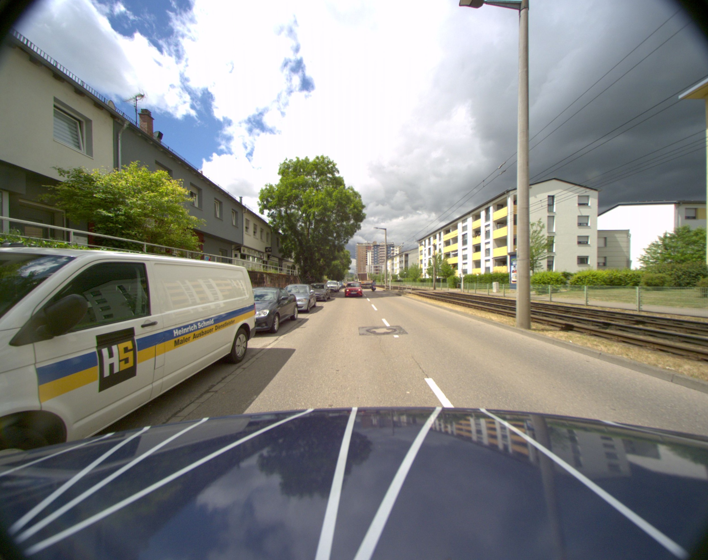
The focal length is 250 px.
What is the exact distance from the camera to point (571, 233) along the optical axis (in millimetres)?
33618

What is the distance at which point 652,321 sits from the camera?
9.44 m

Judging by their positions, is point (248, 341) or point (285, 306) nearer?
point (248, 341)

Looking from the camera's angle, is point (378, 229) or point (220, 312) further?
point (378, 229)

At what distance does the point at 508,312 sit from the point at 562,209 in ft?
100

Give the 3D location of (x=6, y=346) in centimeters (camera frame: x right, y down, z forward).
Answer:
(-231, 42, 165)

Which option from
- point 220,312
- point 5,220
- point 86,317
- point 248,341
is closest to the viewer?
point 86,317

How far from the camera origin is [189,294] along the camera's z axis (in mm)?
3511

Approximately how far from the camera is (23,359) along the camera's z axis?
1.65 meters

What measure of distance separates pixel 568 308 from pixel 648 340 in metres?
8.32

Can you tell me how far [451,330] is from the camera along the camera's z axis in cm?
805

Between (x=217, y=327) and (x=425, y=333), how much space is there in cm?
590

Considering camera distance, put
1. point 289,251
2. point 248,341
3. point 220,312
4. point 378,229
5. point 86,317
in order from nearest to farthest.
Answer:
point 86,317 → point 220,312 → point 248,341 → point 289,251 → point 378,229

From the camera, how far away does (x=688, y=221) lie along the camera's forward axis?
30.4 metres

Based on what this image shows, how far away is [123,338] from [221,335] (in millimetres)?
1754

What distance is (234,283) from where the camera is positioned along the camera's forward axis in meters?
4.92

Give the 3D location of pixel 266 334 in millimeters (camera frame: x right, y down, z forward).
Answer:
(-2554, 1468, 7121)

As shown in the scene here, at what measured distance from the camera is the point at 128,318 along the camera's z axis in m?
2.62

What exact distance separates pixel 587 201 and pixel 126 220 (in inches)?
1861

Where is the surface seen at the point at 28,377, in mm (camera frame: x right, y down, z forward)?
(-2267, 654, 1725)

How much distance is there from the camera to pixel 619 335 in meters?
7.77

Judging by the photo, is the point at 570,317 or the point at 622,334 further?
the point at 570,317

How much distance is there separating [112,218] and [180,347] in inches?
196
